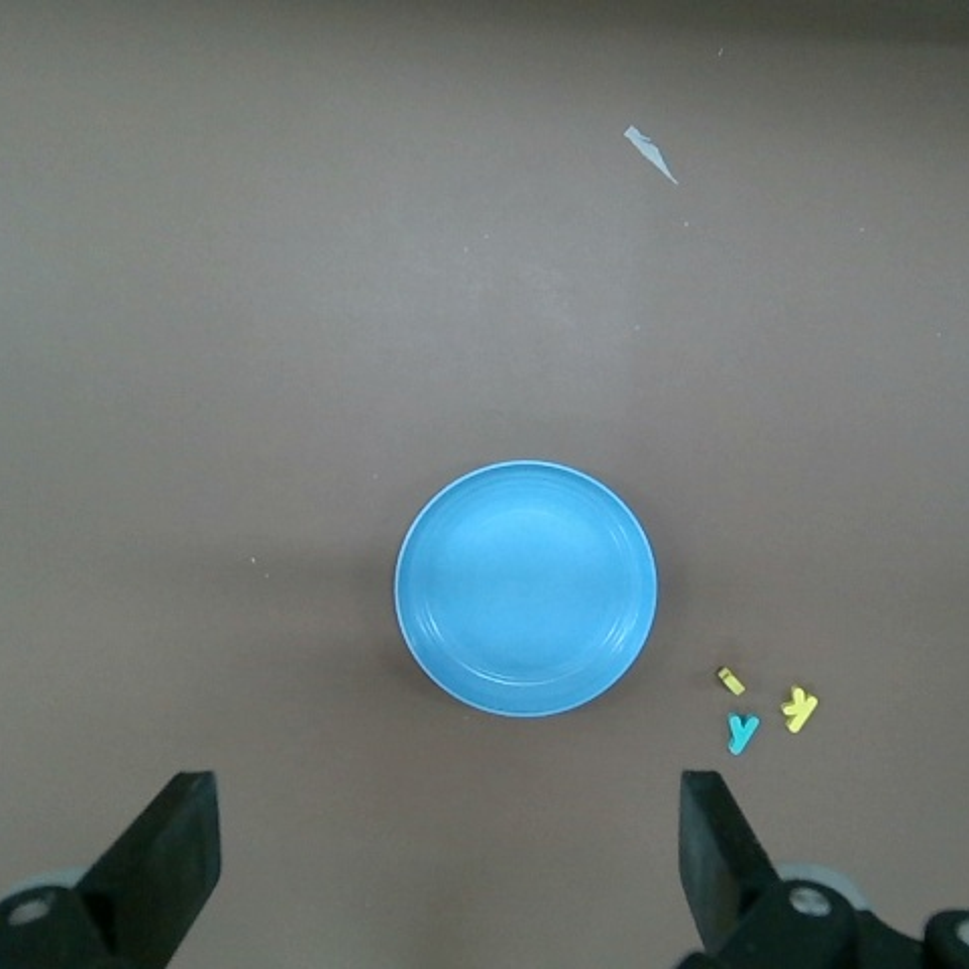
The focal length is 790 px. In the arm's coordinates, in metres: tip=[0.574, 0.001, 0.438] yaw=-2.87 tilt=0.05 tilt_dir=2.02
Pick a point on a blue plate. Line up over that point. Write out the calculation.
Blue plate: pixel (527, 586)
Where the gripper would land: (482, 494)
Error right in the image ≈ 0.033 m
Error up in the image ≈ -0.074 m
Image right, in the arm's axes = (cos(yaw), sin(yaw)) = (cos(-2.87), sin(-2.87)) = (-0.963, -0.268)
Image up, in the arm's axes = (-sin(yaw), cos(yaw)) = (0.268, -0.963)
Move = error right · image right + error up · image up = 0.033 · (-0.963, -0.268) + (-0.074) · (0.268, -0.963) = (-0.052, 0.062) m
Target = tip + move = (0.574, 0.001) + (-0.052, 0.062) = (0.522, 0.063) m
Length of the move = √((-0.052)² + 0.062²) = 0.081 m
Lined up before the move (within 0.02 m)? 0.081 ≥ 0.02, so no
